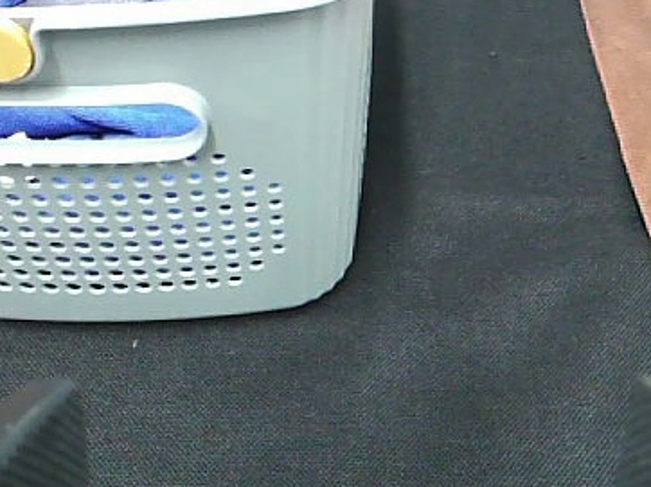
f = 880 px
Find the depth of the surface at [162, 412]. No need to be exact.

0.40 m

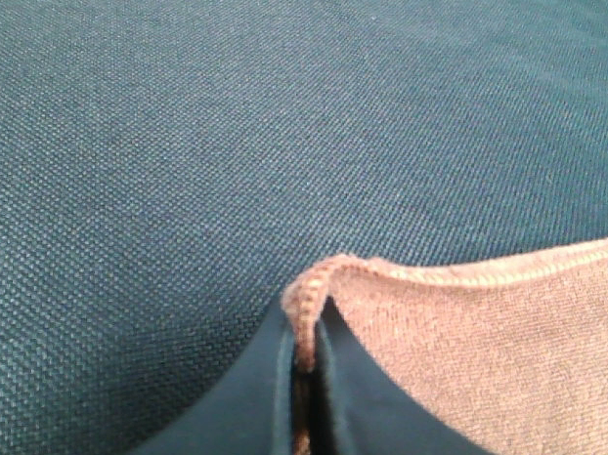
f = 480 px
Find the depth of the surface at [213, 366]. No need to be exact.

0.13 m

